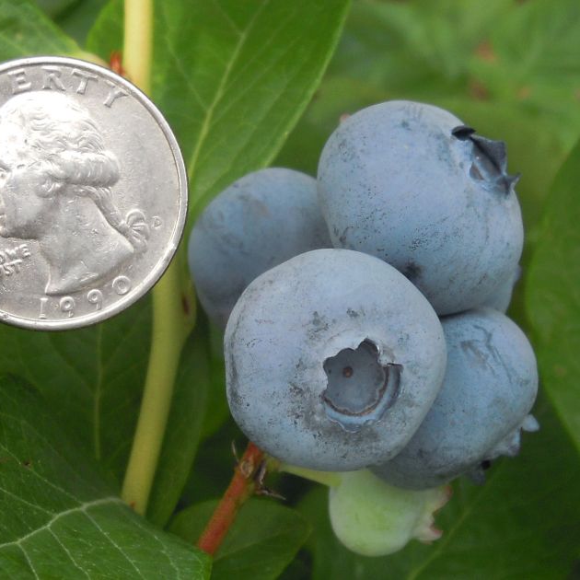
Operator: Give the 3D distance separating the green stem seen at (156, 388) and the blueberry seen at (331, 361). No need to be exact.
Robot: 1 inch
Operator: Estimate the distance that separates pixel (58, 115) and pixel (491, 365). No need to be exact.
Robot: 2 inches
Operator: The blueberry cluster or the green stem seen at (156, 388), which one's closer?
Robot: The blueberry cluster
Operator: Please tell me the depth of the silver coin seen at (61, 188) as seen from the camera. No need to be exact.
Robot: 5 inches
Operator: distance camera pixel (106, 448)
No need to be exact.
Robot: 5 inches
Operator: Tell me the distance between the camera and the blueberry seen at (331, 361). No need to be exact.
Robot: 4 inches
